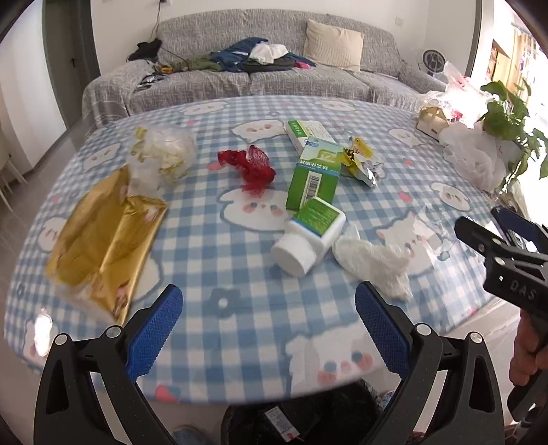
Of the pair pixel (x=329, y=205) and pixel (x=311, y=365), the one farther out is pixel (x=329, y=205).
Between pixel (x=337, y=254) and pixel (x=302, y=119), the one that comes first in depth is pixel (x=337, y=254).
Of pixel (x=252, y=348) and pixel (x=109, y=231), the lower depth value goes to pixel (x=252, y=348).
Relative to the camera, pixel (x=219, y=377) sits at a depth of 13.7 cm.
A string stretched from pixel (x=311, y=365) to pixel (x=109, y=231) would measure 23.4 cm.
